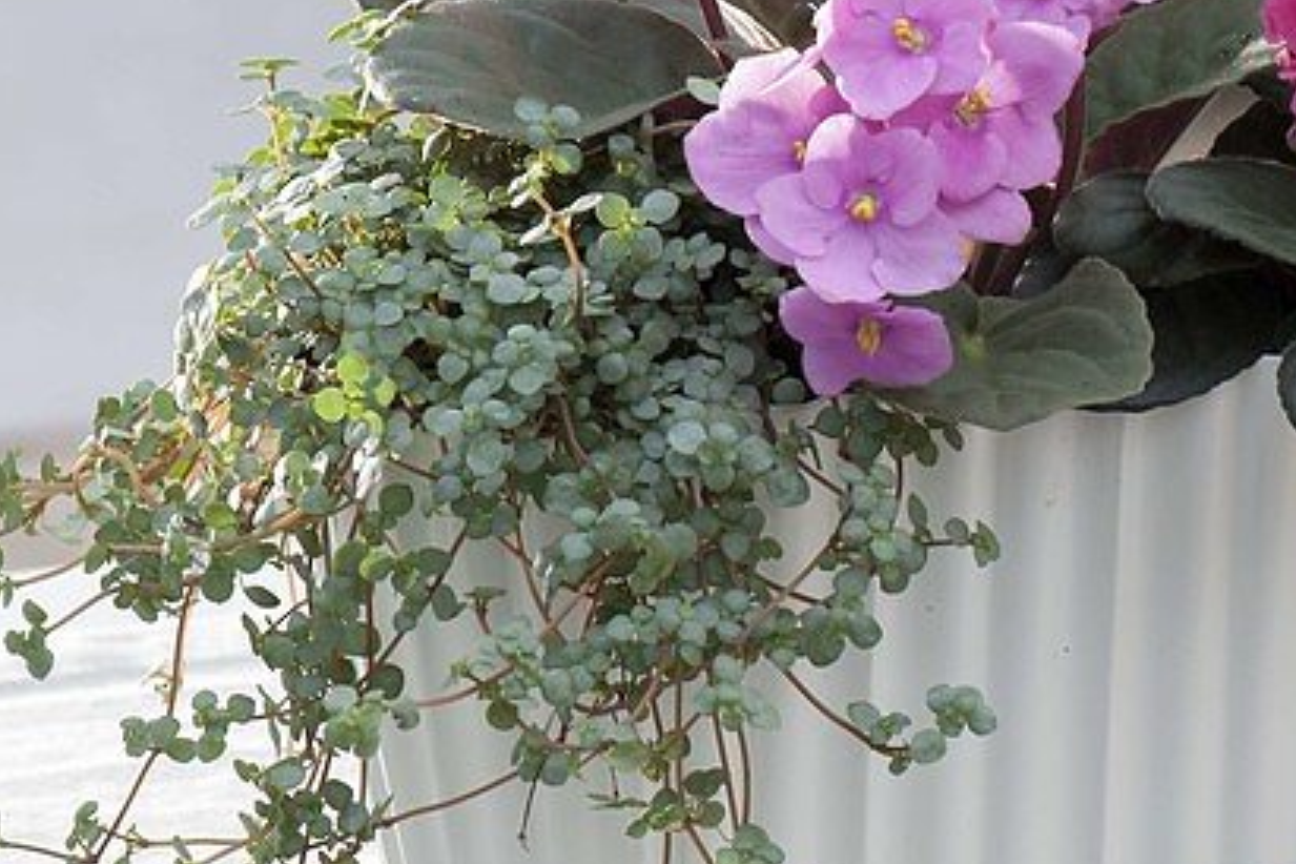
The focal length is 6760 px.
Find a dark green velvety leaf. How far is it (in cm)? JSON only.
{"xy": [537, 61], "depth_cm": 125.2}
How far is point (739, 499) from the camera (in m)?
1.229
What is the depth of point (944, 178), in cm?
122.0
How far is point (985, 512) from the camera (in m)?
1.265
